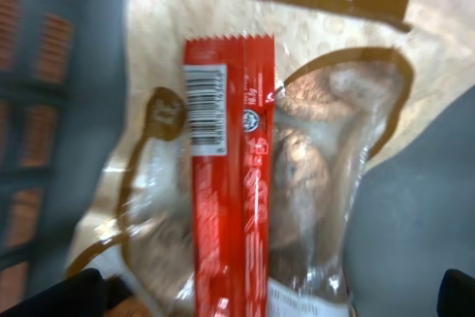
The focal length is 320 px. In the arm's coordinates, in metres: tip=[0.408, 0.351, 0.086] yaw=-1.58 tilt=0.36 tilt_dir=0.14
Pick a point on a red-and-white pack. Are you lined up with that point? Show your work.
Red-and-white pack: pixel (229, 62)
Going straight down, the gripper lands at: (270, 249)
Offset right in the picture ≈ -0.015 m
Offset up in the picture ≈ 0.072 m
Picture right, in the arm's axes = (cos(yaw), sin(yaw)) = (cos(-1.58), sin(-1.58)) = (-0.009, -1.000)
Picture up, in the arm's axes = (-sin(yaw), cos(yaw)) = (1.000, -0.009)
Move = offset right · picture right + offset up · picture up = -0.015 · (-0.009, -1.000) + 0.072 · (1.000, -0.009) = (0.072, 0.014) m
Target = tip + move = (0.408, 0.351) + (0.072, 0.014) = (0.480, 0.365) m
Distance to move = √(0.072² + 0.014²) = 0.073 m
Lined up (within 0.02 m)? 0.073 ≥ 0.02, so no
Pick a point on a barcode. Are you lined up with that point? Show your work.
Barcode: pixel (205, 77)
Going straight down, the gripper lands at: (270, 249)
Offset right in the picture ≈ -0.024 m
Offset up in the picture ≈ 0.067 m
Picture right, in the arm's axes = (cos(yaw), sin(yaw)) = (cos(-1.58), sin(-1.58)) = (-0.009, -1.000)
Picture up, in the arm's axes = (-sin(yaw), cos(yaw)) = (1.000, -0.009)
Move = offset right · picture right + offset up · picture up = -0.024 · (-0.009, -1.000) + 0.067 · (1.000, -0.009) = (0.067, 0.023) m
Target = tip + move = (0.408, 0.351) + (0.067, 0.023) = (0.475, 0.374) m
Distance to move = √(0.067² + 0.023²) = 0.071 m
Lined up (within 0.02 m)? 0.071 ≥ 0.02, so no
